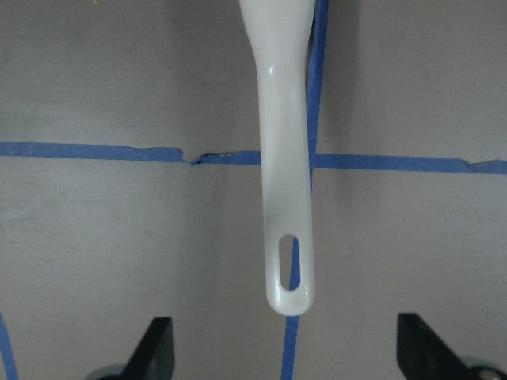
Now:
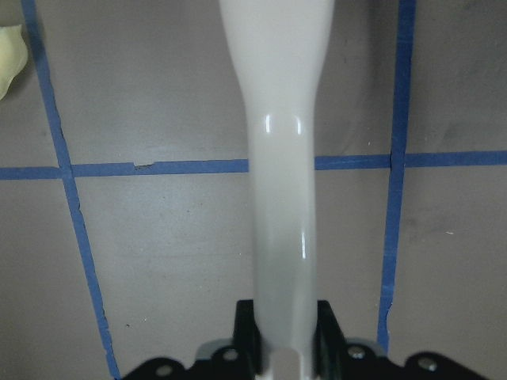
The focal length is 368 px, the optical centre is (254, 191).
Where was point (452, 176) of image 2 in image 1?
[16, 167]
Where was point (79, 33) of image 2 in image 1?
out of view
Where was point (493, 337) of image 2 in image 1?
[107, 332]
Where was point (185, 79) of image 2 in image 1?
out of view
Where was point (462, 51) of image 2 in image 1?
out of view
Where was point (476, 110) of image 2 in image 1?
[18, 100]
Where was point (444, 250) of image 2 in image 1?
[32, 242]
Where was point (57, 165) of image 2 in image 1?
out of view
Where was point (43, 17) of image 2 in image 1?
out of view
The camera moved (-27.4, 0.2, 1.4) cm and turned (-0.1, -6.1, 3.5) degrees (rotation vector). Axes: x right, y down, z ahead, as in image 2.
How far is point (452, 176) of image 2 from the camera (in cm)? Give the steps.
Match in image 1: (16, 167)
Lens distortion: small
Corrected for the turn = (16, 167) rotated by (0.1, 6.1, -3.5) degrees = (67, 180)
Shift in x = 67 − 452 = -385 px
Pixels from centre = 67 − 254 = -187 px
Depth = (focal length × move right − pixels from centre × move ahead) / shift = (368 × (-27.4) − (-187) × 1.4) / (-385) = (-10083.2 − (-261.8)) / (-385) = -9821.4 / (-385) = 25.5 cm
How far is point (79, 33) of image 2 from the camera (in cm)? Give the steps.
Match in image 1: out of view, so can't triangulate
Depth by eye ≈ 24.5 cm
